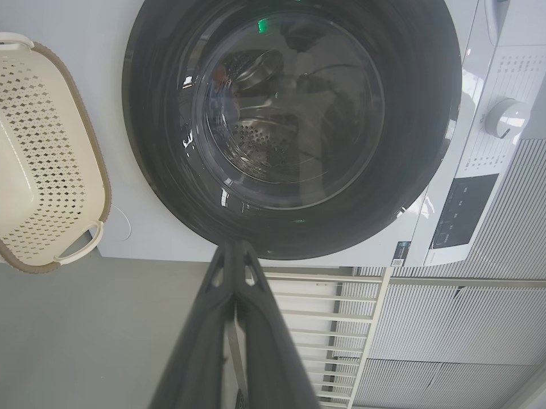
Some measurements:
the white knob aperture needed ... 4.7 cm
depth reading for the white knob ... 35.1 cm
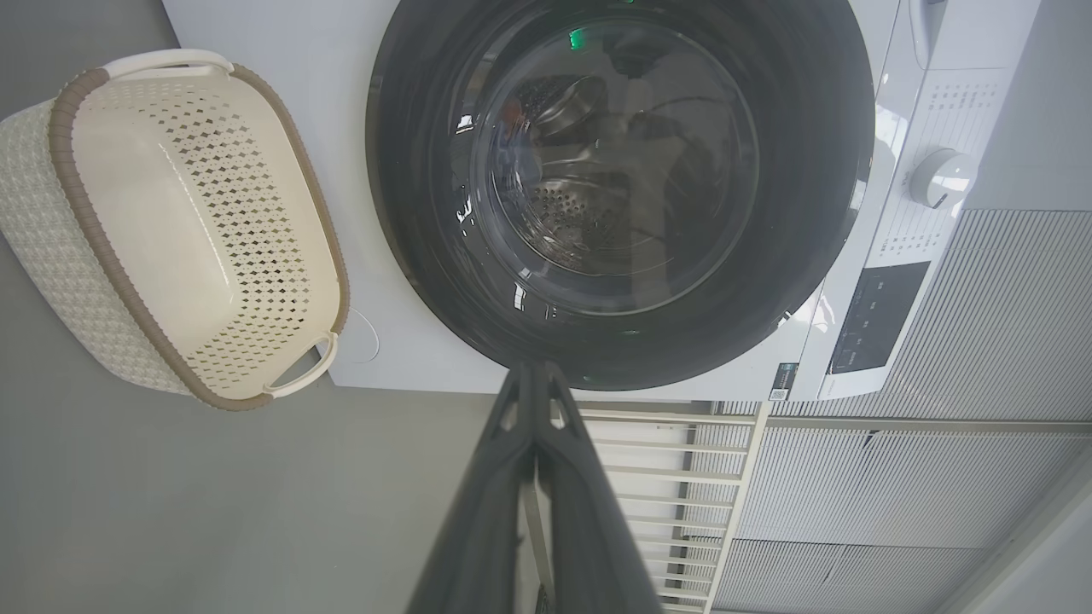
depth reading for the basket ... 41.7 cm
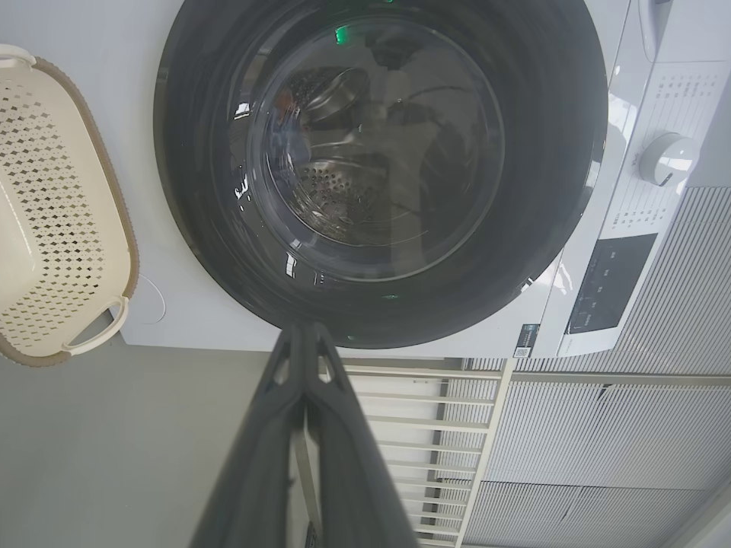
depth reading for the white knob ... 35.2 cm
